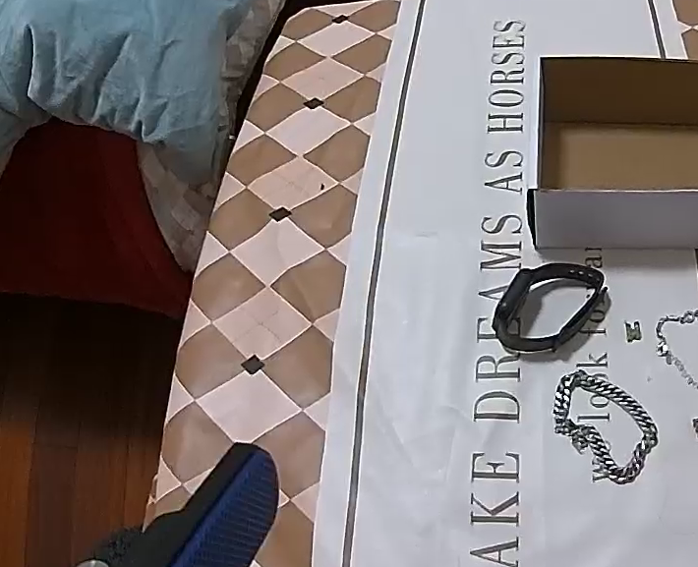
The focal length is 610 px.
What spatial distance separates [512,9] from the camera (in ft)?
1.722

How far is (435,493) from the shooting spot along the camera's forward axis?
347 millimetres

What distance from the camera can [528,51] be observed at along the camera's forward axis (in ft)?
1.617

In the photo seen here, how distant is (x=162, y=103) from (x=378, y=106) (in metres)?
0.197

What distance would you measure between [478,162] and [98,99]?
34.9 cm

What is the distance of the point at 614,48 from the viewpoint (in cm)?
46.9

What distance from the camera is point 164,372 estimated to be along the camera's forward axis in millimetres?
980

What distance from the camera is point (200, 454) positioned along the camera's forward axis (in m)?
0.404

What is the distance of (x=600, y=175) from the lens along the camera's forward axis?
41.2 cm

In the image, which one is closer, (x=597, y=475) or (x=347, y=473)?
(x=597, y=475)

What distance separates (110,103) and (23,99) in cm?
10.3

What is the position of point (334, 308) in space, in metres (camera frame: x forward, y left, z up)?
(0.426, 0.010, -0.017)

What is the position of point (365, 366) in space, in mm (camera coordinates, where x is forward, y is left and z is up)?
(399, -10, -54)

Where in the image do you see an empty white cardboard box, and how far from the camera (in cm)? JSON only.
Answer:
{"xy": [666, 204], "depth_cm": 32.6}

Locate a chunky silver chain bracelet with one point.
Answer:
(607, 427)

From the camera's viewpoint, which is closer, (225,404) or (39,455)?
(225,404)

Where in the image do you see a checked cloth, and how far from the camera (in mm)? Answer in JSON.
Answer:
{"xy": [282, 293], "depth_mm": 444}

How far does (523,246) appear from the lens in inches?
16.00

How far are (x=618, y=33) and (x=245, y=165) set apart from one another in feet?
1.167

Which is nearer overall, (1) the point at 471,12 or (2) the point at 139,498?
(1) the point at 471,12

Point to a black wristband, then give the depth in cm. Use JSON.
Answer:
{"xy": [550, 308], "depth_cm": 38.0}
